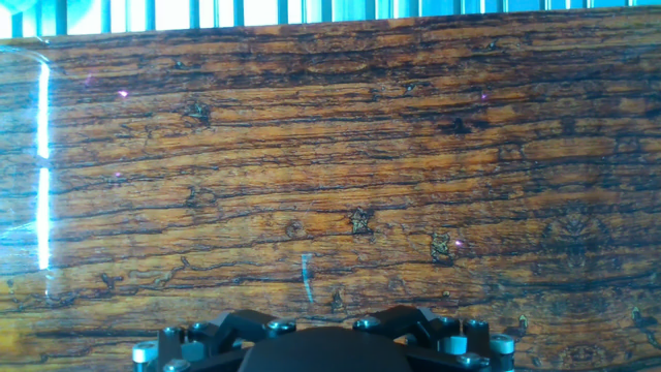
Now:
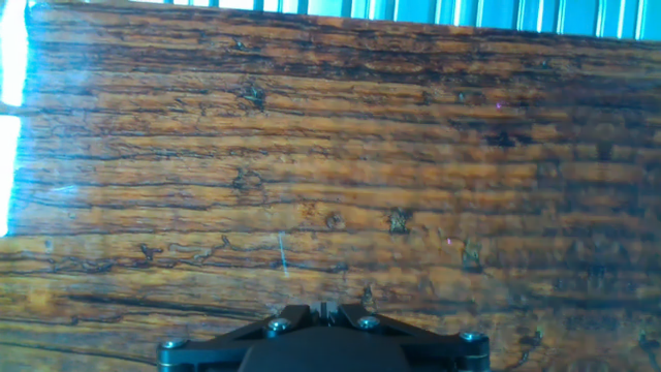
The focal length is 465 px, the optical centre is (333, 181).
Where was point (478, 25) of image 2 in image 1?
[420, 14]
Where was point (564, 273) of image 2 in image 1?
[541, 256]
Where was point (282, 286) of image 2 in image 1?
[248, 302]
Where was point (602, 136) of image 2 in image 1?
[564, 112]
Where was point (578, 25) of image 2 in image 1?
[524, 2]
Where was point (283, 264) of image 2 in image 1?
[246, 278]
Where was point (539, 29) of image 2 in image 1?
[483, 10]
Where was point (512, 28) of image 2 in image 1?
[455, 13]
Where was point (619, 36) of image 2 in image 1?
[568, 7]
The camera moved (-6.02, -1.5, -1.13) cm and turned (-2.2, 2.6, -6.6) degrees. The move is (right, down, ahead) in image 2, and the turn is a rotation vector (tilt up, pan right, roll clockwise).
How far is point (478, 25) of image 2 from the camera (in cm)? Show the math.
Match in image 1: (420, 14)
Lens distortion: small
Corrected for the turn = (420, 14) rotated by (2.2, -2.6, 6.6) degrees = (419, 5)
Parallax in x = 419 − 478 = -59 px
Pixels from centre = 419 − 333 = 86 px
Depth = (focal length × move right − pixels from centre × move ahead) ÷ parallax = (465 × (-6.02) − 86 × (-1.13)) ÷ (-59) = (-2799.3 − (-97.18)) ÷ (-59) = -2702.12 ÷ (-59) = 45.8 cm
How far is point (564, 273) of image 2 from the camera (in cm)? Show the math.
Match in image 1: (541, 256)
Lens distortion: small
Corrected for the turn = (541, 256) rotated by (2.2, -2.6, 6.6) degrees = (506, 258)
Parallax in x = 506 − 564 = -58 px
Pixels from centre = 506 − 333 = 173 px
Depth = (focal length × move right − pixels from centre × move ahead) ÷ parallax = (465 × (-6.02) − 173 × (-1.13)) ÷ (-58) = (-2799.3 − (-195.49)) ÷ (-58) = -2603.81 ÷ (-58) = 44.9 cm
